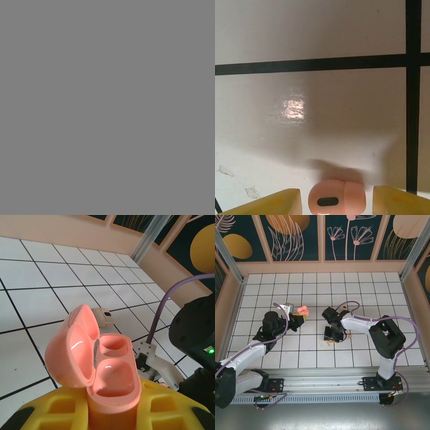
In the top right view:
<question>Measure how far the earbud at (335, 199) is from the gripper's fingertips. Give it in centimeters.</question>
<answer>0.6 centimeters.</answer>
